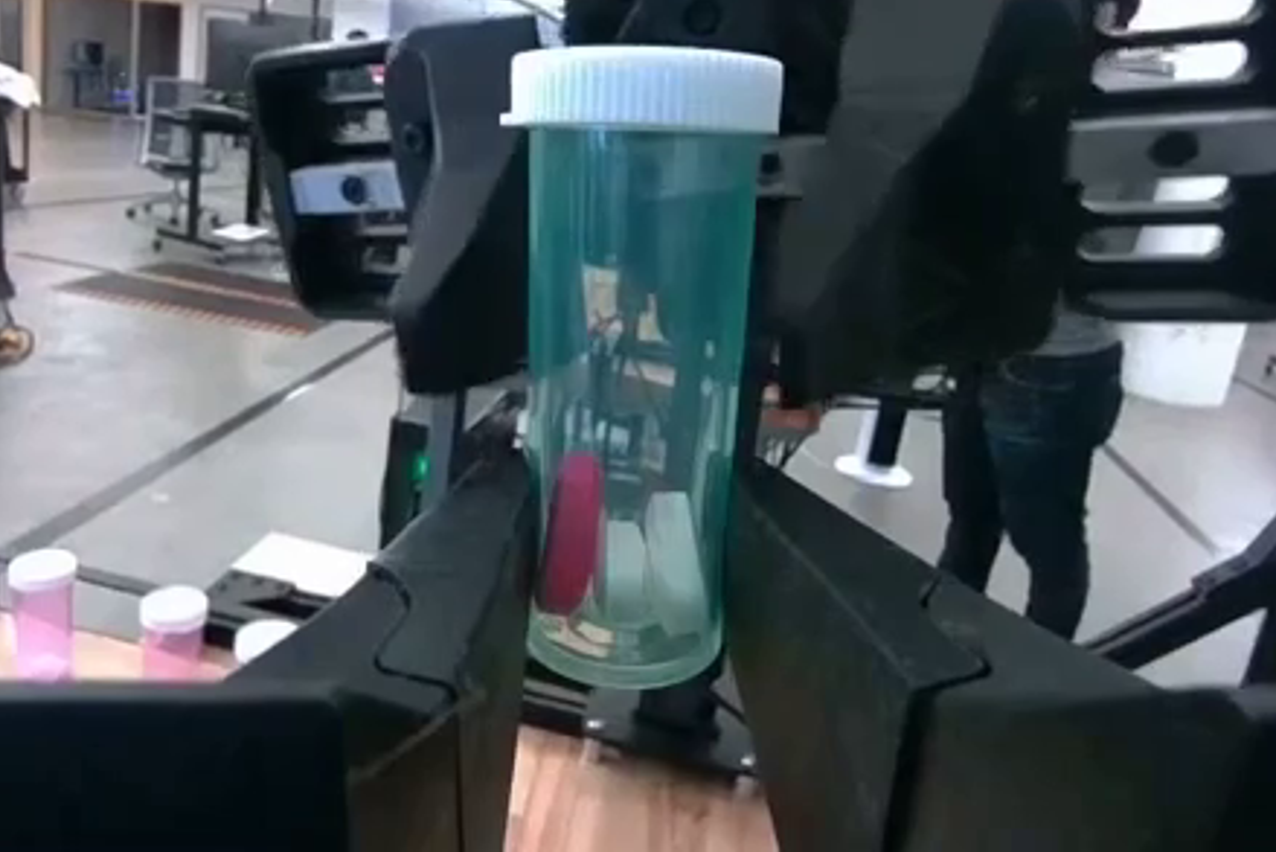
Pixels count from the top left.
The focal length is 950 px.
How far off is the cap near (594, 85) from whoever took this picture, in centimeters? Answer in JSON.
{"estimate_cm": 8.6}
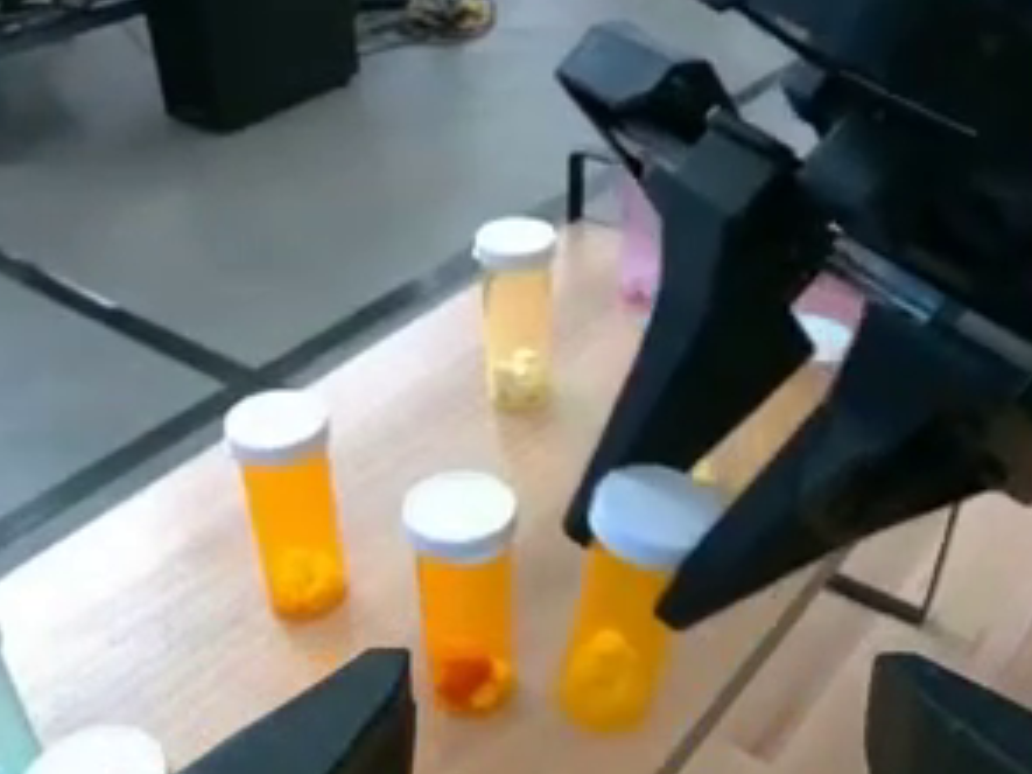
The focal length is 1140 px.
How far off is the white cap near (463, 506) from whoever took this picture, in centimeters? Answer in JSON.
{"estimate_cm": 26.0}
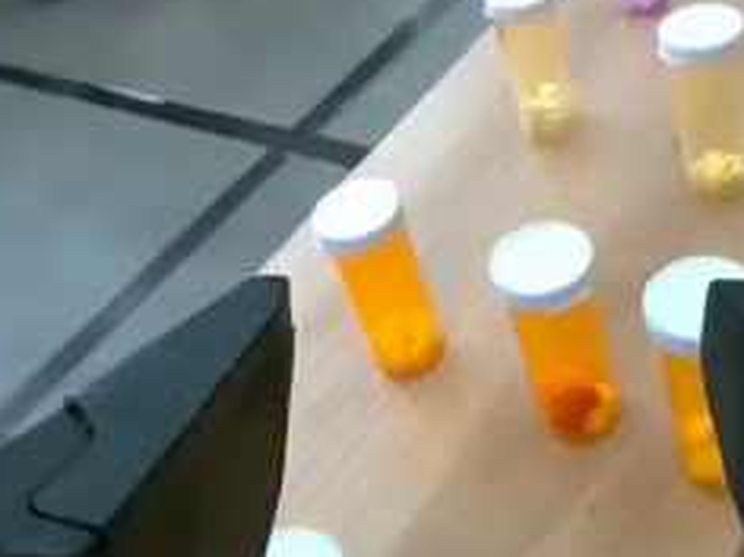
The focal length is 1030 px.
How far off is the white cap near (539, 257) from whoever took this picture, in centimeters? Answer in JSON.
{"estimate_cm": 25.4}
